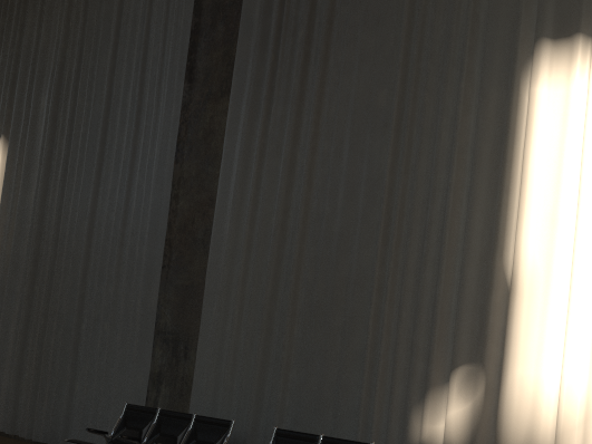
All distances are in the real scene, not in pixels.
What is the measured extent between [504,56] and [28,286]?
7965 mm

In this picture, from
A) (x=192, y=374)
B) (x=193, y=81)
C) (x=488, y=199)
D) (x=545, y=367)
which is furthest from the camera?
(x=193, y=81)

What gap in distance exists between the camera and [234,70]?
1160 cm

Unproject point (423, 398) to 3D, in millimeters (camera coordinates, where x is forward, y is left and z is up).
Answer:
(8719, -1148, -1597)

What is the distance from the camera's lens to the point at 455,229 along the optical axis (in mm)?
8859

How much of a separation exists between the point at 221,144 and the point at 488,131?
400 cm

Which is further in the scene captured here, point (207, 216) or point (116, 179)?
point (116, 179)

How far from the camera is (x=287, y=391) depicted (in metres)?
10.00

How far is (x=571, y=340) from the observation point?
7695 mm

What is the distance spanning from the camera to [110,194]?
13.0 m

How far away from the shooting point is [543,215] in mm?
8214

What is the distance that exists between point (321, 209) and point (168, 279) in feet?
9.02

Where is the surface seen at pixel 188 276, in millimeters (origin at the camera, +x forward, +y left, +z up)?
(11781, 1269, -651)

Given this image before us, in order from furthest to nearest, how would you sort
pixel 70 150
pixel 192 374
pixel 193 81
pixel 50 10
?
pixel 50 10 → pixel 70 150 → pixel 193 81 → pixel 192 374

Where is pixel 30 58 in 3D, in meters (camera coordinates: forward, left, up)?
(15.26, 3.95, 2.42)

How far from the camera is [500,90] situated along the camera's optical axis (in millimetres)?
8798

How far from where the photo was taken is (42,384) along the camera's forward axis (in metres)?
13.3

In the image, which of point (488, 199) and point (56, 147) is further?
point (56, 147)

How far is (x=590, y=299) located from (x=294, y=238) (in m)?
3.56

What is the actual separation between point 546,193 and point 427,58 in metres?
1.99

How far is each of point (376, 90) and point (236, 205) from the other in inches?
86.6

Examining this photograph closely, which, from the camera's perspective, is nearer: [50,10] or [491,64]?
[491,64]

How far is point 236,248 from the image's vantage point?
1103 cm
